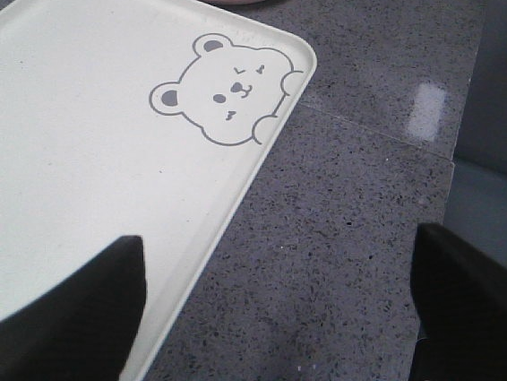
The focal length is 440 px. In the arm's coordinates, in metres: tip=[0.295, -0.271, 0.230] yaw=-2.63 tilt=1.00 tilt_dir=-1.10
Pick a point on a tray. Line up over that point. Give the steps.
Tray: pixel (148, 99)
Spot straight below the gripper: (249, 366)
Gap right in the image ≈ -0.086 m
Gap up in the image ≈ 0.192 m
Image right, in the arm's axes = (cos(yaw), sin(yaw)) = (cos(-2.63), sin(-2.63)) = (-0.872, -0.490)
Image up, in the arm's axes = (-sin(yaw), cos(yaw)) = (0.490, -0.872)
Move = gap right * image right + gap up * image up = -0.086 * (-0.872, -0.490) + 0.192 * (0.490, -0.872) = (0.169, -0.125) m
Goal = tip + move = (0.295, -0.271) + (0.169, -0.125) = (0.464, -0.396) m
Distance to move = sqrt(0.169^2 + (-0.125)^2) = 0.210 m
Already lined up (within 0.02 m)? 0.210 >= 0.02, so no
